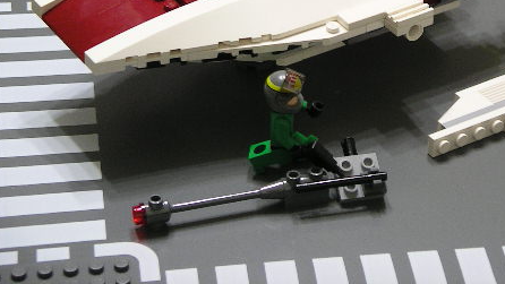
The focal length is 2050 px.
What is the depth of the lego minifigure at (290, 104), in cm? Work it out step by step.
Endpoints: (289, 68), (289, 168)
Physical span ≈ 3.5 cm
Span in the image = 168 − 68 = 100 px
Depth = focal length × physical span ÷ span in the image = 2050 × 3.5 ÷ 100 = 71.8 cm
